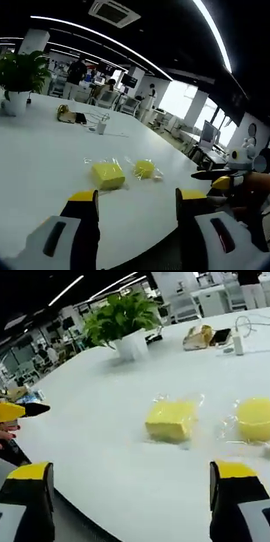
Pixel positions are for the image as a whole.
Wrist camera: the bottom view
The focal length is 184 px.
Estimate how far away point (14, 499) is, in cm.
6.1
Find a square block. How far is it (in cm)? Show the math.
Pixel: (170, 420)
Opposite edges: (145, 421), (195, 421)
Span in the image = 195 - 145 = 50 px
Real span: about 9.9 cm
Distance from the camera = focal length * real span / span in the image = 184 * 9.9 / 50 = 36.4 cm
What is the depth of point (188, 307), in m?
3.10
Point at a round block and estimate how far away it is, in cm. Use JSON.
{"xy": [258, 417], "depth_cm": 23.6}
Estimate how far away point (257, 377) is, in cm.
37.2
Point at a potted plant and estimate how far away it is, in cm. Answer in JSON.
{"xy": [121, 321], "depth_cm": 72.2}
